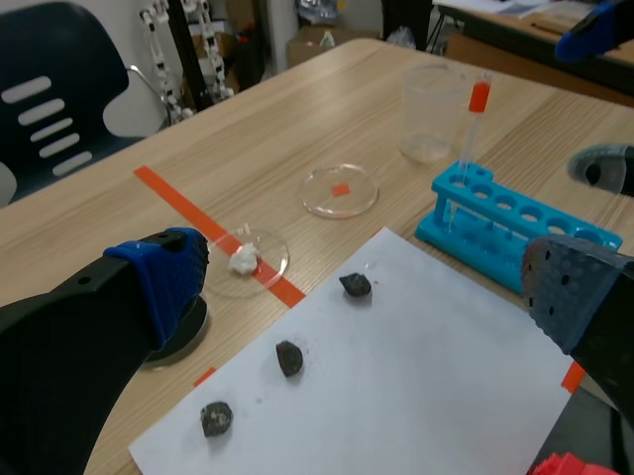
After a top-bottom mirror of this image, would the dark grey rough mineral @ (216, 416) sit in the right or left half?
left
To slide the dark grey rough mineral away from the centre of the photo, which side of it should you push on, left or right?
right
